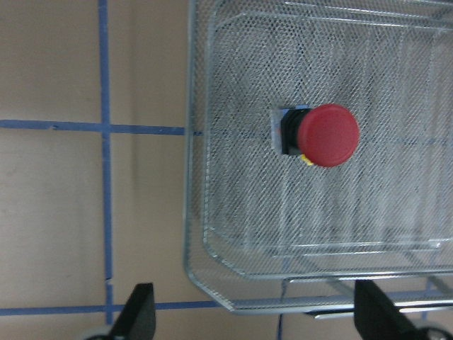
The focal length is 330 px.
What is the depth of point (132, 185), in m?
0.41
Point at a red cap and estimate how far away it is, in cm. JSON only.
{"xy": [329, 132], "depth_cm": 20.2}
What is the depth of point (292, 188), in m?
0.42
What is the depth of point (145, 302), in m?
0.13
